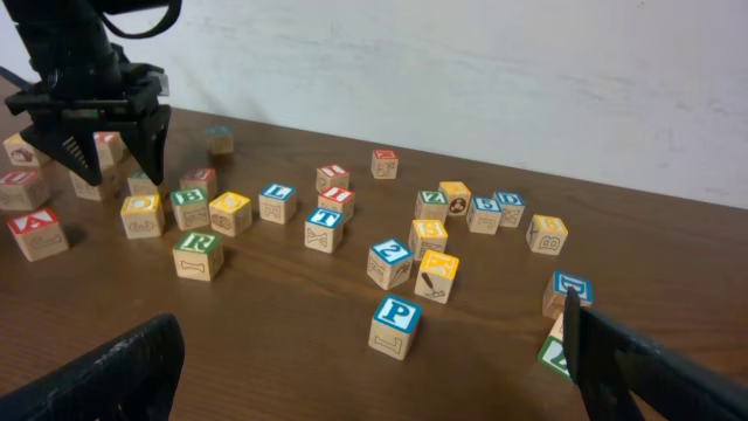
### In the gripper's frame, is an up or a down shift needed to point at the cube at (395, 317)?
down

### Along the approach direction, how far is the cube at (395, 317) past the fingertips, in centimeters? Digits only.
14.6

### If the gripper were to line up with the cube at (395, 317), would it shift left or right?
right

